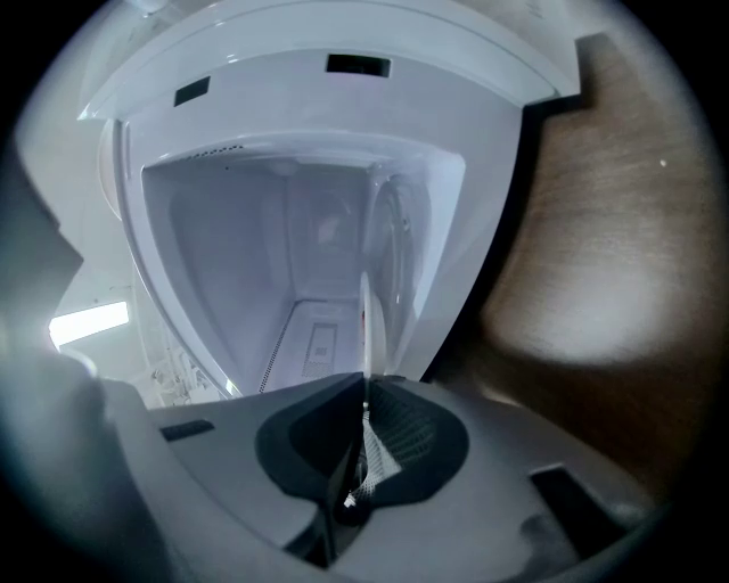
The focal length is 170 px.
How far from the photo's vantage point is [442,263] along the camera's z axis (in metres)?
0.09

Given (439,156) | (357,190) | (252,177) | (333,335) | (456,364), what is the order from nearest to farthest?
(439,156)
(456,364)
(252,177)
(357,190)
(333,335)

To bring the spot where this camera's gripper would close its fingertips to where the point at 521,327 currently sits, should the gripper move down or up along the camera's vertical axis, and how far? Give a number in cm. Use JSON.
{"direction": "up", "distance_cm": 3.1}

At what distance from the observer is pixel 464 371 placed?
0.12 meters

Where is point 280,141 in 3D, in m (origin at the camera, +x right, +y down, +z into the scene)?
(-0.045, -0.077, 0.069)

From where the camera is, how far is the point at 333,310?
1.253 ft

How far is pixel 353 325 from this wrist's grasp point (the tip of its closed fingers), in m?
0.25

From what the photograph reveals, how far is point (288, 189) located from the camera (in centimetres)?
25.8

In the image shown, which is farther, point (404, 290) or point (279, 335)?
point (279, 335)

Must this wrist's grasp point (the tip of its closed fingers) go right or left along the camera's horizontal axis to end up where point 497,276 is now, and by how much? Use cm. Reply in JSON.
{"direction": "right", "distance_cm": 9.1}

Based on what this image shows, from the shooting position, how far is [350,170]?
25.7 cm

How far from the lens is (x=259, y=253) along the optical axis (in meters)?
0.23

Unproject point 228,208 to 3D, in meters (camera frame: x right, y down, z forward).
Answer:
(-0.137, -0.078, 0.136)

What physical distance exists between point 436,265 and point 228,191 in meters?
0.19

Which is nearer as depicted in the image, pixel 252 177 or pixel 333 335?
pixel 252 177

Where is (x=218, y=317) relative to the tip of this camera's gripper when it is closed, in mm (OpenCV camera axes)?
(-132, -25, 25)

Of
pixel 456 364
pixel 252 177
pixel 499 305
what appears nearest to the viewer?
pixel 499 305

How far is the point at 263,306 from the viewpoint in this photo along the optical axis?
24.3 cm

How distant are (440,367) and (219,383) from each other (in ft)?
0.81

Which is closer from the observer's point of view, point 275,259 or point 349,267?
point 275,259

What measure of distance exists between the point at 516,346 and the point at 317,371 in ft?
0.88

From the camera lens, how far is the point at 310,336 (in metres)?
0.33

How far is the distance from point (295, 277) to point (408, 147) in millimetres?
338

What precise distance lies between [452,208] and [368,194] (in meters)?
0.24

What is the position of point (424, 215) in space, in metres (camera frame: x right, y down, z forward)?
(0.037, -0.045, 0.100)

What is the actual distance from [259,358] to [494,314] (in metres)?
0.27

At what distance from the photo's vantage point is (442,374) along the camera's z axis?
144 mm
